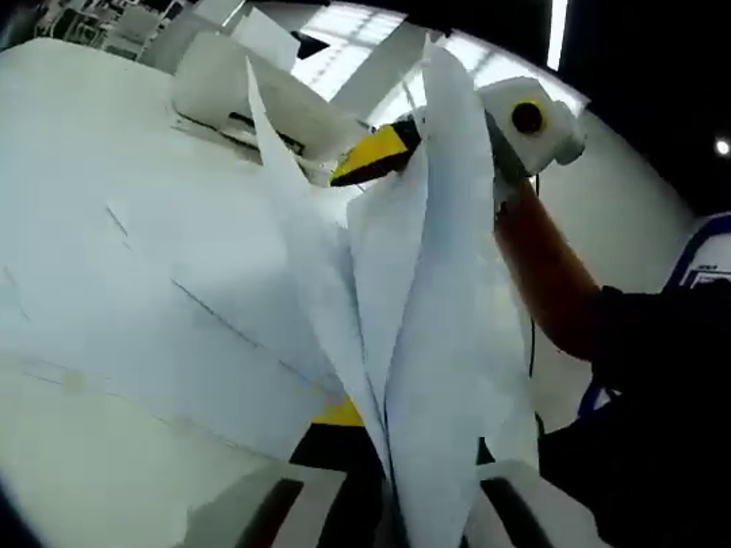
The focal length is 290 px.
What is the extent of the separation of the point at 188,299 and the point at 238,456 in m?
0.085

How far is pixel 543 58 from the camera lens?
186.0cm

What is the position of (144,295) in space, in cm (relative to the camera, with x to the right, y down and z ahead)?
(-11.0, 1.2, 11.0)

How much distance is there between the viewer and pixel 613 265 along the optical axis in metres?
1.797

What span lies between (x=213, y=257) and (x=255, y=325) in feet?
0.194

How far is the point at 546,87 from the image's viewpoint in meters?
1.949

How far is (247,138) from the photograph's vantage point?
1.247 feet

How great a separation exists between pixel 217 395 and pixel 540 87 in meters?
0.256

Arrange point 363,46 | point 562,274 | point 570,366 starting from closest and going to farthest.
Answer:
point 562,274, point 570,366, point 363,46

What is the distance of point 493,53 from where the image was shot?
2134 millimetres

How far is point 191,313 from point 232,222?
11.7 centimetres

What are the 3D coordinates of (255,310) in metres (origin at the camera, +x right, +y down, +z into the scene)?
(-0.066, 0.022, 0.162)

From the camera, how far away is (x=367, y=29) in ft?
8.978

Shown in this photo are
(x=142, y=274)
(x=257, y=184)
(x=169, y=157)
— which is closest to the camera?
(x=142, y=274)

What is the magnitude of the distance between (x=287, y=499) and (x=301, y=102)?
550mm

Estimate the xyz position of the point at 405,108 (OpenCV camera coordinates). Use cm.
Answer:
(39.2, -170.6, 258.2)

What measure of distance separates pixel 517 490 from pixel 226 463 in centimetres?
9.6

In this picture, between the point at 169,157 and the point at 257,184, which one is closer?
the point at 169,157

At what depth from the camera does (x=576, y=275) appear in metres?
0.276

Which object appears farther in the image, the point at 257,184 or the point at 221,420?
the point at 257,184

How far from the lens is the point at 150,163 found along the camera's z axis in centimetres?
19.4

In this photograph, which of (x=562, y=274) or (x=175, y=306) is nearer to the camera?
(x=175, y=306)

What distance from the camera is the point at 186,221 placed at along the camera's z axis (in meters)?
0.178
